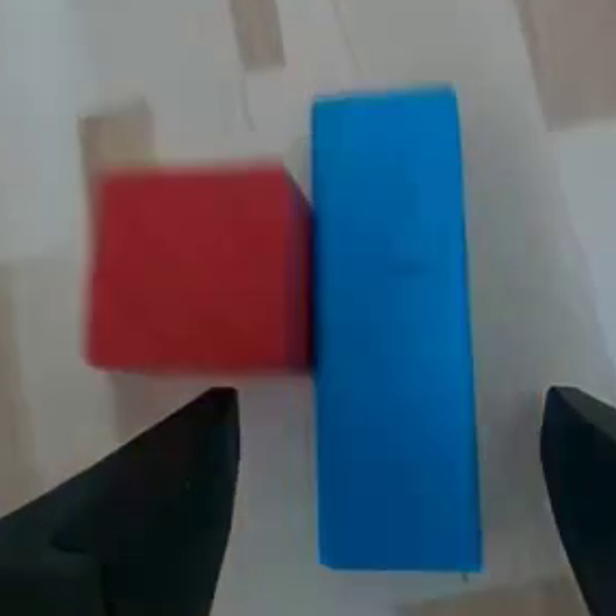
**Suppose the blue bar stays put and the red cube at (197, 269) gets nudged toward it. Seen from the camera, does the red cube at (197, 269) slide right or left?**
right

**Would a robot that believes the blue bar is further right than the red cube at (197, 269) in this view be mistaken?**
no

